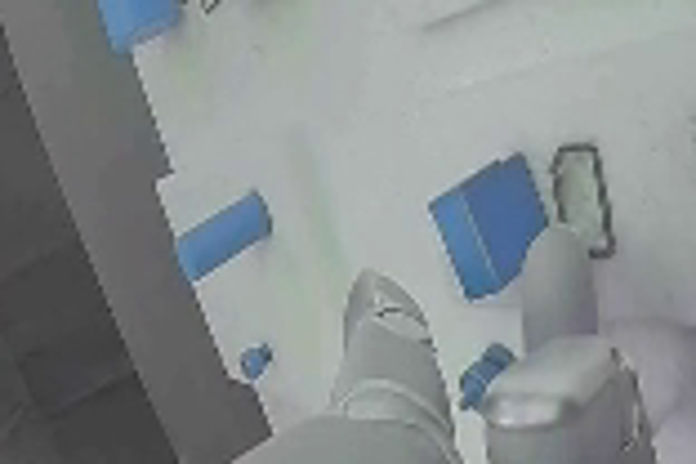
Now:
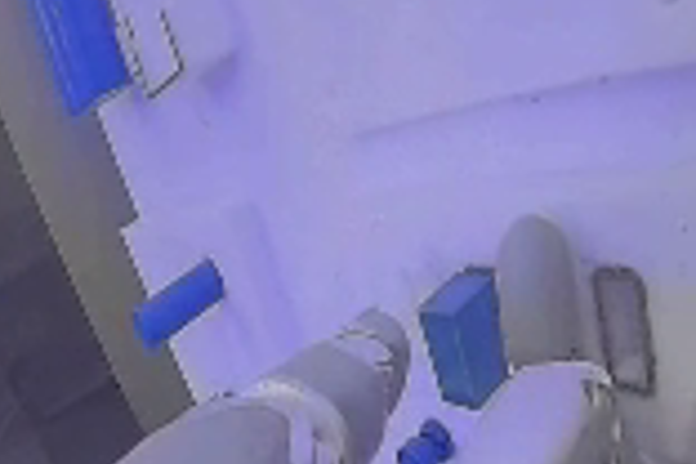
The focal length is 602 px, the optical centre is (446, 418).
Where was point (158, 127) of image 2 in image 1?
[203, 63]
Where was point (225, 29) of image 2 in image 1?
out of view
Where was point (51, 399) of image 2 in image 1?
[63, 391]
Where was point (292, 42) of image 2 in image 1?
out of view
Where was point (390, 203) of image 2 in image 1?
[468, 96]
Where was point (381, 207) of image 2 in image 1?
[457, 104]
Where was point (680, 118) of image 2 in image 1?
out of view
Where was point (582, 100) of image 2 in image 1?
out of view
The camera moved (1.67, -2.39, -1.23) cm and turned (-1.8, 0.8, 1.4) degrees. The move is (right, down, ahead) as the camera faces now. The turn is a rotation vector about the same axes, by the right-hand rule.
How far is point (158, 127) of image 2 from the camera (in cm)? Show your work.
In image 1: (203, 63)
Lens distortion: too large to triangulate
Estimated depth ≈ 23.7 cm
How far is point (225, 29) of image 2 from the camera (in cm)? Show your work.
In image 1: out of view, so can't triangulate
Estimated depth ≈ 16.4 cm
